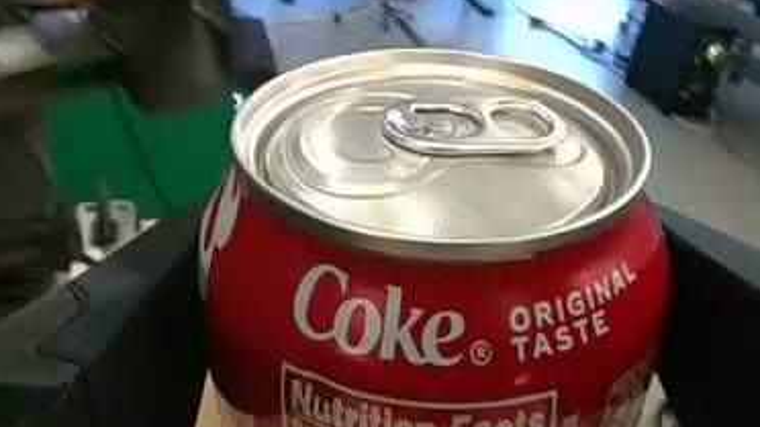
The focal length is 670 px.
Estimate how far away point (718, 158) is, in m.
2.97
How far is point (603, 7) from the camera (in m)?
4.45
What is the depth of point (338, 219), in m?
0.07
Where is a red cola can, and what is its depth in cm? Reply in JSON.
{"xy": [436, 268], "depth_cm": 6.9}
